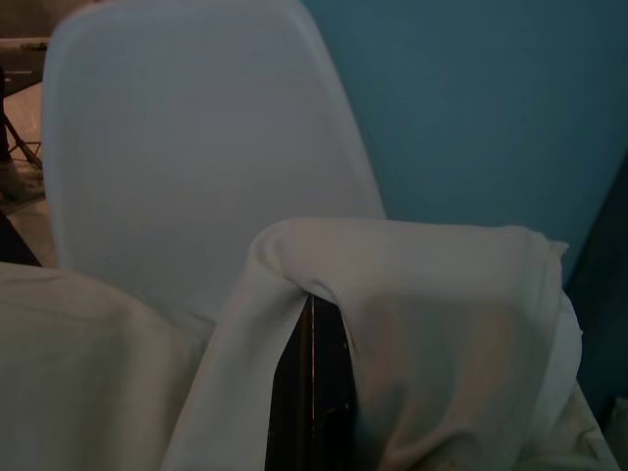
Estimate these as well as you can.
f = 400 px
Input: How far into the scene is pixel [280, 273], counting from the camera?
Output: About 11 cm.
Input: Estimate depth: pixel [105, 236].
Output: About 43 cm.
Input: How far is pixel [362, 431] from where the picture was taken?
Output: 7 cm from the camera.
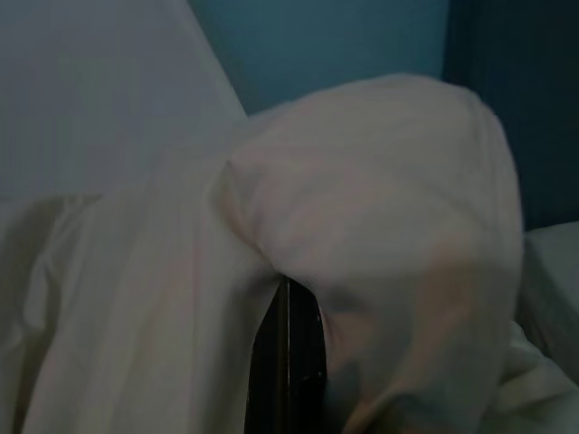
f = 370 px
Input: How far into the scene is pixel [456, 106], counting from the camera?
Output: About 10 cm.
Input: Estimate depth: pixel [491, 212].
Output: About 8 cm.
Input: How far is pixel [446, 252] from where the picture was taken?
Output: 7 cm from the camera.
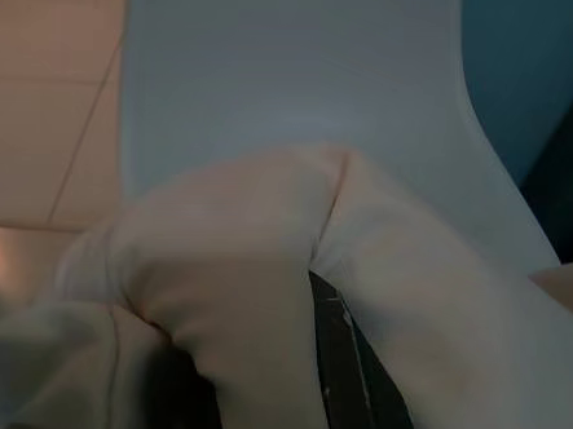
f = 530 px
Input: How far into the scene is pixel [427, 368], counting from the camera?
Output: About 9 cm.
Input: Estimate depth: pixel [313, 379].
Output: About 7 cm.
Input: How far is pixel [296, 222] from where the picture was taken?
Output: 10 cm from the camera.
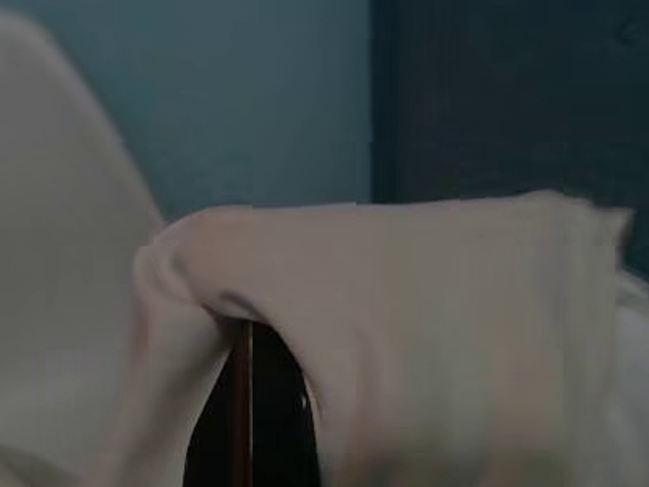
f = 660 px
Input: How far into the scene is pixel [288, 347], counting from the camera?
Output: About 9 cm.
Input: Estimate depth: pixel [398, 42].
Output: About 56 cm.
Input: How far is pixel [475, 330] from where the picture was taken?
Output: 10 cm from the camera.
